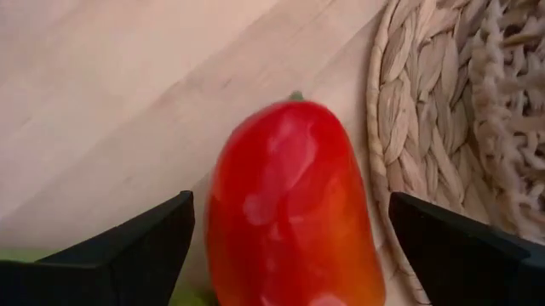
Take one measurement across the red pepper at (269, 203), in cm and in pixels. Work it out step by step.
True size ≈ 5.4 cm
Opposite edges: (209, 203), (365, 203)
Size in pixels = 365 - 209 = 156 px
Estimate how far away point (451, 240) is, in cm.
7.6
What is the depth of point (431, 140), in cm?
14.9
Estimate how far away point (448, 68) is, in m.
0.16
